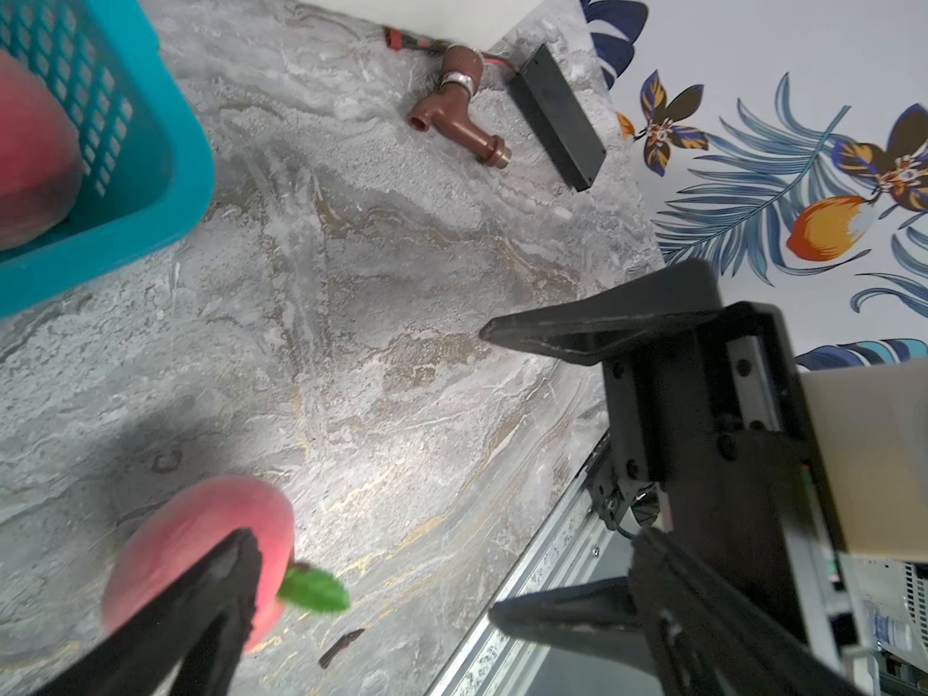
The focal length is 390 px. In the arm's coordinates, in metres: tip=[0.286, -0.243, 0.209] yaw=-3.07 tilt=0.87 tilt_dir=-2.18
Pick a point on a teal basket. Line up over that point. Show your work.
Teal basket: pixel (87, 45)
Where the gripper would land: (265, 457)
Gap right in the picture ≈ -0.094 m
Gap up in the picture ≈ 0.159 m
Picture right, in the arm's axes = (cos(yaw), sin(yaw)) = (cos(-3.07), sin(-3.07)) = (-0.997, -0.072)
Picture up, in the arm's axes = (-sin(yaw), cos(yaw)) = (0.072, -0.997)
Move = gap right × picture right + gap up × picture up = -0.094 × (-0.997, -0.072) + 0.159 × (0.072, -0.997) = (0.105, -0.152) m
New position = tip + move = (0.286, -0.243) + (0.105, -0.152) = (0.391, -0.395) m
Distance to move = √(0.105² + (-0.152)²) = 0.185 m
Lined up before moving (within 0.02 m)? 0.185 ≥ 0.02, so no
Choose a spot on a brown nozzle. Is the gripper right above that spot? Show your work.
Brown nozzle: pixel (440, 110)
Where the gripper would land: (265, 457)
Gap right in the picture ≈ 0.115 m
Gap up in the picture ≈ 0.264 m
Picture right, in the arm's axes = (cos(yaw), sin(yaw)) = (cos(-3.07), sin(-3.07)) = (-0.997, -0.072)
Picture up, in the arm's axes = (-sin(yaw), cos(yaw)) = (0.072, -0.997)
Move = gap right × picture right + gap up × picture up = 0.115 × (-0.997, -0.072) + 0.264 × (0.072, -0.997) = (-0.096, -0.271) m
New position = tip + move = (0.286, -0.243) + (-0.096, -0.271) = (0.190, -0.514) m
Distance to move = √((-0.096)² + (-0.271)²) = 0.288 m
Lined up (within 0.02 m)? 0.288 ≥ 0.02, so no
